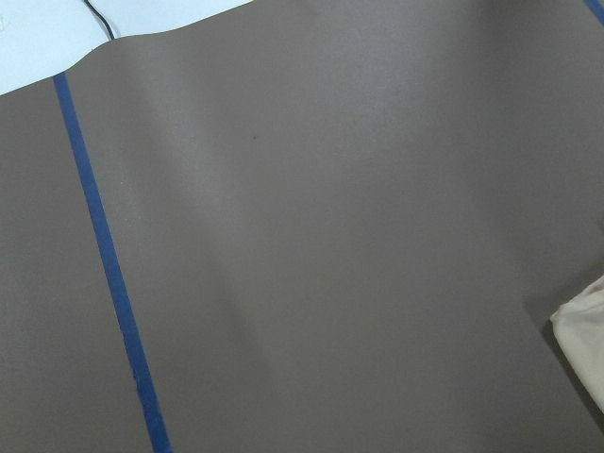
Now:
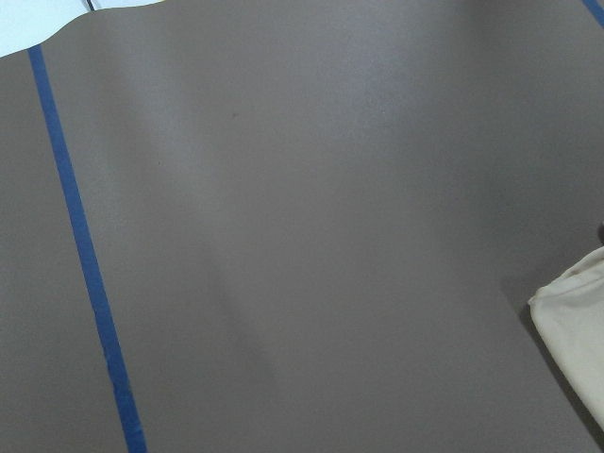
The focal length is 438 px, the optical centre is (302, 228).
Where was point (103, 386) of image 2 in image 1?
[133, 407]
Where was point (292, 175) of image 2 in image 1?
[312, 195]
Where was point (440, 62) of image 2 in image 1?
[455, 81]
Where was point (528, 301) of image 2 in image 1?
[551, 317]
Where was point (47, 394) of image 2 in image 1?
[79, 416]
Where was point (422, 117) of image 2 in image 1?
[439, 136]
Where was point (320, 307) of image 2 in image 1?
[344, 326]
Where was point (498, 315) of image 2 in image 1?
[521, 332]
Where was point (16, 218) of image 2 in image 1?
[45, 243]
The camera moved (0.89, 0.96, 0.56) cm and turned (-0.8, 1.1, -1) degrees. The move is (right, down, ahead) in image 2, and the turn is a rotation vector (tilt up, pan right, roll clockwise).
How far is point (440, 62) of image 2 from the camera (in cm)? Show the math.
In image 1: (455, 81)
Lens distortion: small
With the camera's turn undone = (455, 81) rotated by (0.8, -1.1, 1) degrees = (449, 78)
Shift in y = 78 − 62 = 16 px
Pixels from centre = 78 − 228 = -150 px
Depth = (focal length × move down − pixels from centre × move ahead) ÷ shift = (438 × 0.96 − (-150) × 0.56) ÷ 16 = (420.48 − (-84)) ÷ 16 = 504.48 ÷ 16 = 31.5 cm
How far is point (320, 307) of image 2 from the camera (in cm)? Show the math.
In image 1: (344, 326)
Lens distortion: small
With the camera's turn undone = (344, 326) rotated by (0.8, -1.1, 1) degrees = (334, 320)
Shift in x = 334 − 320 = 14 px
Pixels from centre = 334 − 302 = 32 px
Depth = (focal length × move right − pixels from centre × move ahead) ÷ shift = (438 × 0.89 − 32 × 0.56) ÷ 14 = (389.82 − 17.92) ÷ 14 = 371.9 ÷ 14 = 26.6 cm
